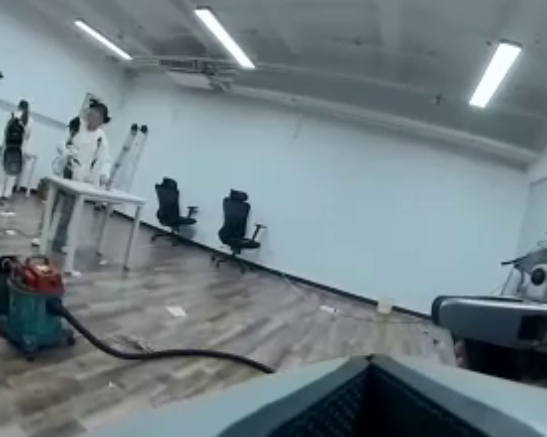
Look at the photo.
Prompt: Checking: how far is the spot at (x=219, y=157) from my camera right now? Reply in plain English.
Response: The spot at (x=219, y=157) appears at a camera distance of 5303 millimeters.

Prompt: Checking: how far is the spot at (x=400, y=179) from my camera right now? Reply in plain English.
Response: The spot at (x=400, y=179) appears at a camera distance of 4170 millimeters.

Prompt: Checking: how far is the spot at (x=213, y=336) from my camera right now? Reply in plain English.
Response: The spot at (x=213, y=336) appears at a camera distance of 2257 millimeters.

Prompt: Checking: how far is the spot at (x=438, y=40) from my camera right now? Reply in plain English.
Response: The spot at (x=438, y=40) appears at a camera distance of 3085 millimeters.

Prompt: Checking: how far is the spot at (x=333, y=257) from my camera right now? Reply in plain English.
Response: The spot at (x=333, y=257) appears at a camera distance of 4453 millimeters.

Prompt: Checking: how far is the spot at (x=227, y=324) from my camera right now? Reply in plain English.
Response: The spot at (x=227, y=324) appears at a camera distance of 2556 millimeters.

